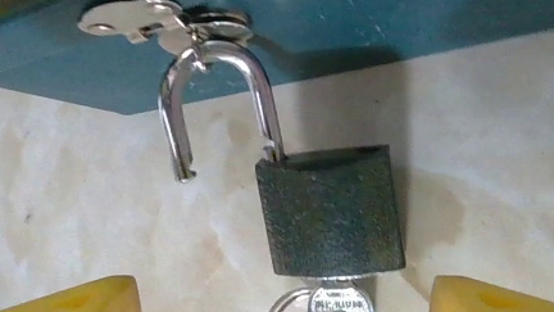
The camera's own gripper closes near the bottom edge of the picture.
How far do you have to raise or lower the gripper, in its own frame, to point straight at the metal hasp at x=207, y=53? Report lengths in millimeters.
36 mm up
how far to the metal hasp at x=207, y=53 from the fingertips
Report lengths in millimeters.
Approx. 53 mm
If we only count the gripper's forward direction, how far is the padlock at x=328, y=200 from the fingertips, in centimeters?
Approx. 2.4 cm
